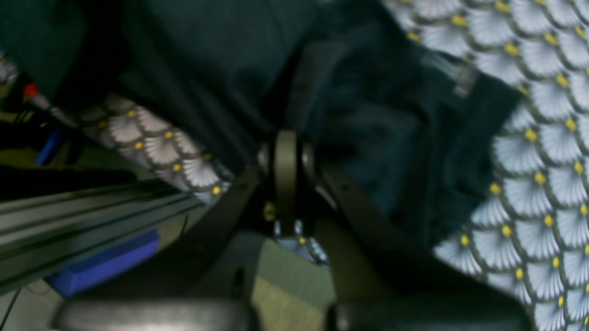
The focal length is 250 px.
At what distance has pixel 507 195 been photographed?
166mm

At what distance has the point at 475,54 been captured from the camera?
16.2cm

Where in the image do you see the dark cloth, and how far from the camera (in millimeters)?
(221, 55), 154 millimeters

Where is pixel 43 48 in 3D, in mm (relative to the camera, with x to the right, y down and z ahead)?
(-191, -89, 187)

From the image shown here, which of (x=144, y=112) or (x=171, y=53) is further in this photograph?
(x=144, y=112)

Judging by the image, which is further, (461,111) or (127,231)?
(127,231)

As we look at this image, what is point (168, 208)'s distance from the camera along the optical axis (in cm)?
40.7

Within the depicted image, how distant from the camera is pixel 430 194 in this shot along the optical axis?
0.158m

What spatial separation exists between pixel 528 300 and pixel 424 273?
0.615ft

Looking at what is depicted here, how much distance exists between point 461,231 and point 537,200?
0.051 m

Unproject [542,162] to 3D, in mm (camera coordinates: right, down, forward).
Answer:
(160, -2, 161)

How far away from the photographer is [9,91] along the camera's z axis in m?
0.221

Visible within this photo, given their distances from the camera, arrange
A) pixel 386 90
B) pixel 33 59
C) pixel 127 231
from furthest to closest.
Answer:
1. pixel 127 231
2. pixel 33 59
3. pixel 386 90

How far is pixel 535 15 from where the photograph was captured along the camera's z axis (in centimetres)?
15.5

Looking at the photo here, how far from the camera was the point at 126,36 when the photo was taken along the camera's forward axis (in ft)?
0.584

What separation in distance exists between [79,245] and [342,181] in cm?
32.0

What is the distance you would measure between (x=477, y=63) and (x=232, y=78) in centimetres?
15.7

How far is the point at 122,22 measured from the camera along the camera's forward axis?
0.575ft
